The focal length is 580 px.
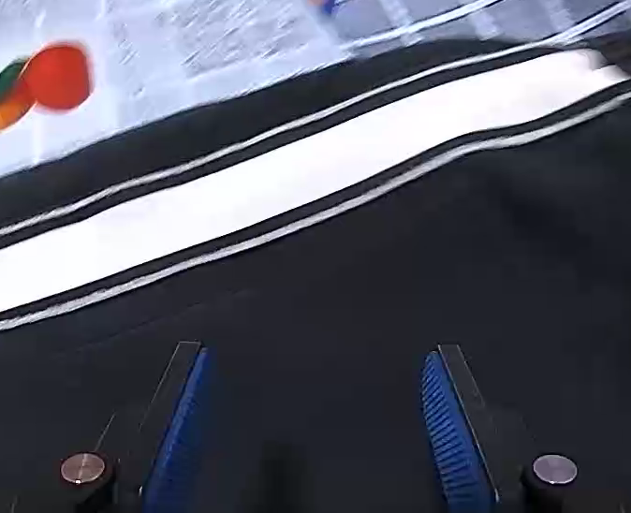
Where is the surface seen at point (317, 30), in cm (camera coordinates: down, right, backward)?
(-12.5, 0.1, -30.3)

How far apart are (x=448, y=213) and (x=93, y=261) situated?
0.133 metres

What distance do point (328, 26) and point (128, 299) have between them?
19.1 centimetres

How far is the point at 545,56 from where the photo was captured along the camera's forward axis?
0.728 ft

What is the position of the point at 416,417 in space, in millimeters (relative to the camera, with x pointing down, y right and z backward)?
(50, 31, -174)

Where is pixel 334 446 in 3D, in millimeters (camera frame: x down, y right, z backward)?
(59, 6, -172)

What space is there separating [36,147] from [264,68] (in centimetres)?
12.5

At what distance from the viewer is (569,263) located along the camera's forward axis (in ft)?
0.615

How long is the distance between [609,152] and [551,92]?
3.8 centimetres

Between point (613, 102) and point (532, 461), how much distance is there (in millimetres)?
171

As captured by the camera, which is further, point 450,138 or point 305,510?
point 450,138

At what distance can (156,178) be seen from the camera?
0.224 meters

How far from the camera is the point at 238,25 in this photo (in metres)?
0.306

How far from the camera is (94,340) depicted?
0.637ft

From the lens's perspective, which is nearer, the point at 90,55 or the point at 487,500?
the point at 487,500

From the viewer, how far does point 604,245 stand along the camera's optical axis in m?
0.182

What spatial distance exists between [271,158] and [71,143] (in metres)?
0.114

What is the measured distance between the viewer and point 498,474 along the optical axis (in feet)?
0.255

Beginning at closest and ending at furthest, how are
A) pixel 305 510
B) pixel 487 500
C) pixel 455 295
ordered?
pixel 487 500 → pixel 305 510 → pixel 455 295

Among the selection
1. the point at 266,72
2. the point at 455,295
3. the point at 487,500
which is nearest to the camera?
the point at 487,500

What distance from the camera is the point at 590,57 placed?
213 millimetres

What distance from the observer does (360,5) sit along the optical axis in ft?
1.025

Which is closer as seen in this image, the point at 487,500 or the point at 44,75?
the point at 487,500
